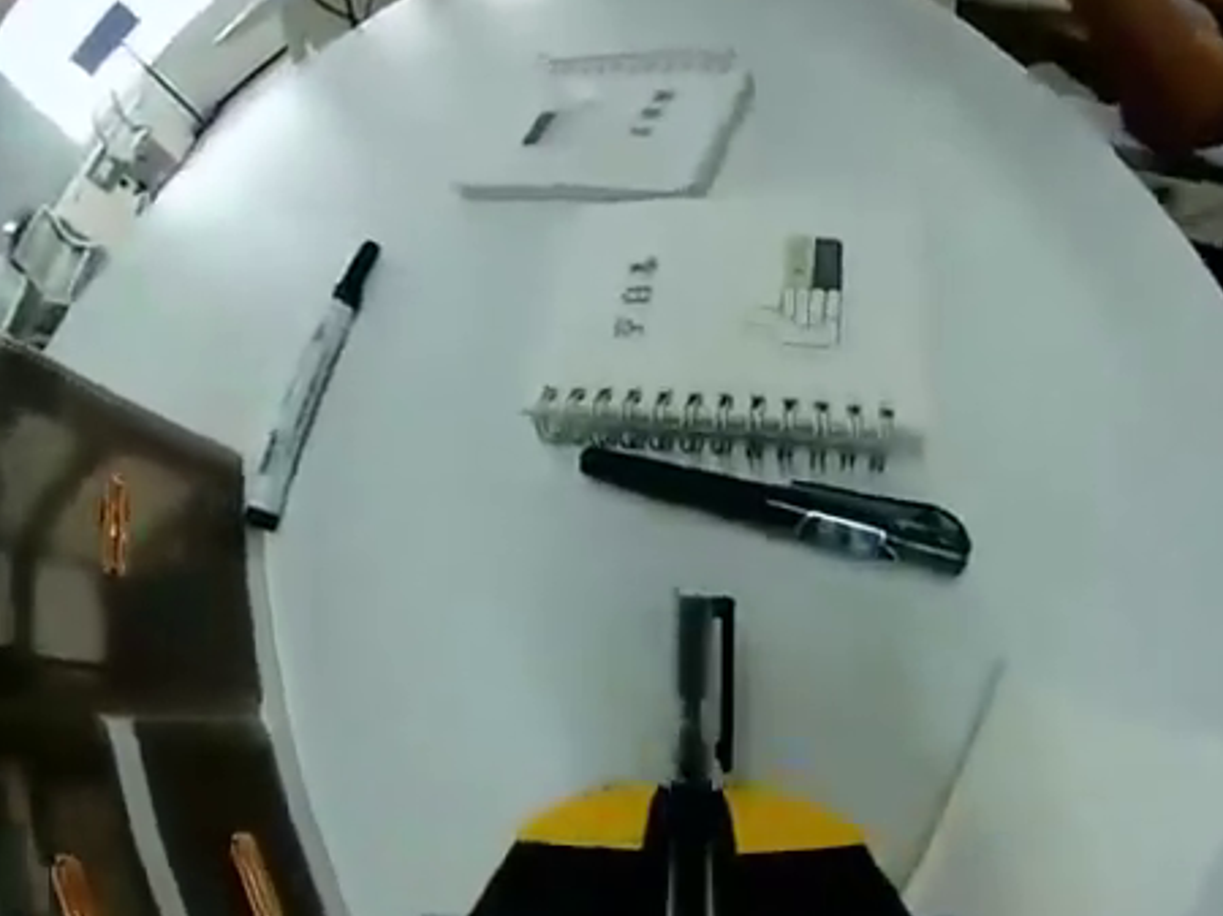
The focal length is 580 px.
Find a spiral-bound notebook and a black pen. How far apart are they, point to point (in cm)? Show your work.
Spiral-bound notebook: pixel (748, 327), depth ≈ 15.0 cm
Black pen: pixel (852, 523), depth ≈ 13.7 cm
Difference across the image ≈ 5.8 cm
Depth difference = 15.0 - 13.7 = 1.3 cm
Straight-line distance = sqrt(difference across the image^2 + depth difference^2) = sqrt(5.8^2 + 1.3^2) = 5.9 cm
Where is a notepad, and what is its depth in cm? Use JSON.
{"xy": [640, 123], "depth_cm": 18.3}
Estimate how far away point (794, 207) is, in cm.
15.9
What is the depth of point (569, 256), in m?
0.170
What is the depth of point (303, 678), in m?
0.163
